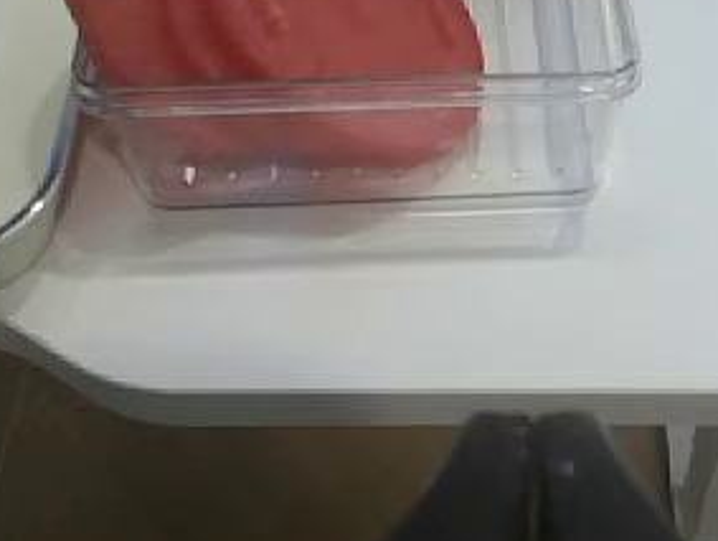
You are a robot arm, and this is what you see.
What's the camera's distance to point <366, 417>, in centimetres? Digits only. 30.4
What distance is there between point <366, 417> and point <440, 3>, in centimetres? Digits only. 11.6
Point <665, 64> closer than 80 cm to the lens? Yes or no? Yes
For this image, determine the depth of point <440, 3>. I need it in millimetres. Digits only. 339
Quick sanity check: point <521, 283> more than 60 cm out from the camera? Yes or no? No
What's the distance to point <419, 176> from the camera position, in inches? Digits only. 12.8
